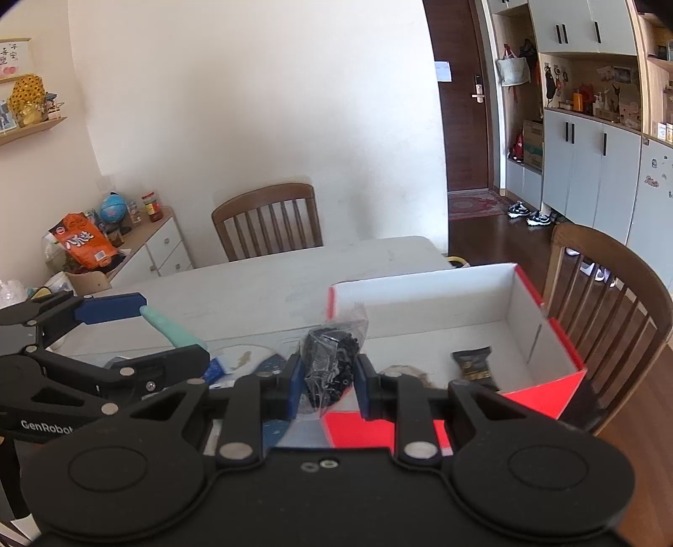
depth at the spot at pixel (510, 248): 203.1 centimetres
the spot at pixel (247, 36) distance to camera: 93.7 centimetres
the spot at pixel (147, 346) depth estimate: 57.4 centimetres
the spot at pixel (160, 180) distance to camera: 126.8 centimetres
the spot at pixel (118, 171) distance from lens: 121.1 centimetres
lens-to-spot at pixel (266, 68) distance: 102.7 centimetres
